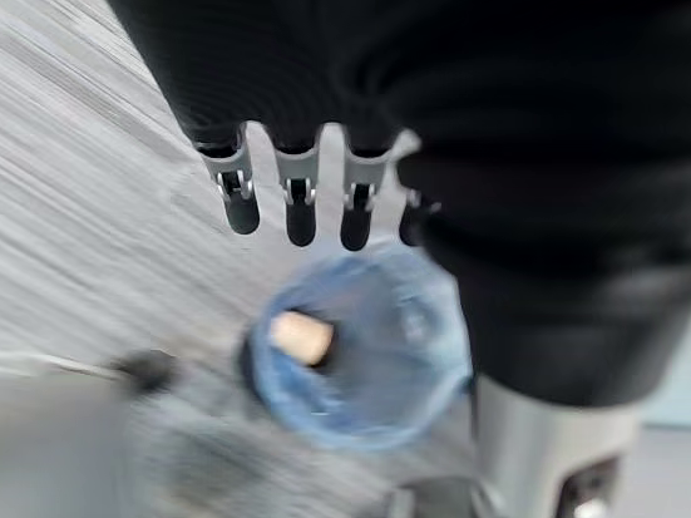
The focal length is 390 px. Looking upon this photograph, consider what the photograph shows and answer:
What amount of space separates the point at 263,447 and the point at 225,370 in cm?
13.7

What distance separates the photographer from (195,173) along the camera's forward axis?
0.656 meters

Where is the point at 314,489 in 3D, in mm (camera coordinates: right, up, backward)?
(-52, -379, -613)

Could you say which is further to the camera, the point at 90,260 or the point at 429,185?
the point at 90,260

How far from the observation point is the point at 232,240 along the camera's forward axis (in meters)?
0.656

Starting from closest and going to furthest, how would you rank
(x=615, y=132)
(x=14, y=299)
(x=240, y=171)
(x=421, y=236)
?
(x=615, y=132)
(x=421, y=236)
(x=240, y=171)
(x=14, y=299)

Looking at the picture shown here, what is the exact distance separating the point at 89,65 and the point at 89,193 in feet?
0.652

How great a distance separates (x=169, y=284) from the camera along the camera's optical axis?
60.9cm

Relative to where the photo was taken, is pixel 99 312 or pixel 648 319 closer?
pixel 648 319

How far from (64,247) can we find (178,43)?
2.024 feet

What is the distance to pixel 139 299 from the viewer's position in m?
0.589

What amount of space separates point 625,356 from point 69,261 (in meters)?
0.670

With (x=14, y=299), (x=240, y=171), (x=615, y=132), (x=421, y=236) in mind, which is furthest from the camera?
(x=14, y=299)

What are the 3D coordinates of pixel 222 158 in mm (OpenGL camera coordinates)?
(-46, 37, -152)

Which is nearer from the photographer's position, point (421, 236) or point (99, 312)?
point (421, 236)

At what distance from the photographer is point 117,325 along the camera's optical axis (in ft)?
1.874

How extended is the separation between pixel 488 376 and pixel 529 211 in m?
0.033

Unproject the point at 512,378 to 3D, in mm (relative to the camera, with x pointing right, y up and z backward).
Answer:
(29, -21, -66)

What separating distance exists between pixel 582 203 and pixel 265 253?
0.642 m

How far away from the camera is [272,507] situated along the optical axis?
58.7cm

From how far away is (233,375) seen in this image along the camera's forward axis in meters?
0.613

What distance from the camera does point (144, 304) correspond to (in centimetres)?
59.0

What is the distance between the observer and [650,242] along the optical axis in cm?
5.0
